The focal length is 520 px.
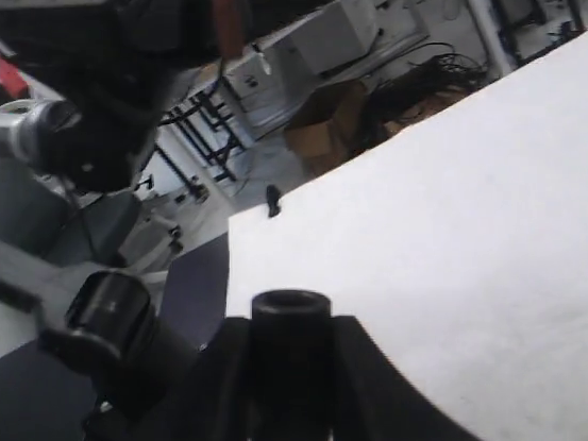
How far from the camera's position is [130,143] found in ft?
1.03

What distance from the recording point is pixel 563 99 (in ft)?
2.01

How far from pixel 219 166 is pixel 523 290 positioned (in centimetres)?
265.5

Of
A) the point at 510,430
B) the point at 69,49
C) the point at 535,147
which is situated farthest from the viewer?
the point at 535,147

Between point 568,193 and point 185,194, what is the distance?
2.73 m

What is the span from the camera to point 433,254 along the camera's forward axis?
0.54 meters

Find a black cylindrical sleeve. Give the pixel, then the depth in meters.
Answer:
(290, 389), 0.104 meters

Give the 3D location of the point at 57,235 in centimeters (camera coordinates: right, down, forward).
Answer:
(-107.9, 6.8, 238.7)

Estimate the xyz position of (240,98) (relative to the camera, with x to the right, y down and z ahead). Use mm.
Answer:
(-393, -903, 3818)

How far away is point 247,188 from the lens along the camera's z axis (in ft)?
8.95

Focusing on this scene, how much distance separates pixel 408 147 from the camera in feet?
2.36

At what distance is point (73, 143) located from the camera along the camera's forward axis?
319 millimetres

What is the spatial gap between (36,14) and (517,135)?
0.54 metres

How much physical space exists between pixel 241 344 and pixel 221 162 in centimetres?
295.4

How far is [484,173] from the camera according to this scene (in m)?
0.59

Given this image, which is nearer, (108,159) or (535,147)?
(108,159)

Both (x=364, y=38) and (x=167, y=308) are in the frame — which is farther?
(x=364, y=38)

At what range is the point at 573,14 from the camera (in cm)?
202.7
